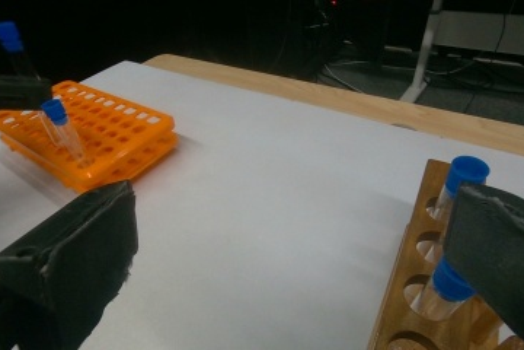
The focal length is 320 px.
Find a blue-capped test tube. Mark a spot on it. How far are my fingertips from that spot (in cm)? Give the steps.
Where the fingertips would meet: pixel (282, 199), depth: about 11.2 cm
Blue-capped test tube: pixel (53, 105), depth: about 27.1 cm
Forward = object depth - fingertip depth = 27.1 - 11.2 = 15.9 cm
Right of the fingertips: about -18.5 cm
Down from the fingertips: about -6.9 cm
Total distance = sqrt(forward^2 + right^2 + down^2) = sqrt(15.9^2 + (-18.5)^2 + (-6.9)^2) = 25.4 cm
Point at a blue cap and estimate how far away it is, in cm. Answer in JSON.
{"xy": [453, 288], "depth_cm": 11.8}
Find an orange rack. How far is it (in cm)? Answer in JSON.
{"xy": [125, 131], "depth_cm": 35.2}
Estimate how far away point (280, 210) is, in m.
0.31
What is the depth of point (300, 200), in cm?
31.4
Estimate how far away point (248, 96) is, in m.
0.48
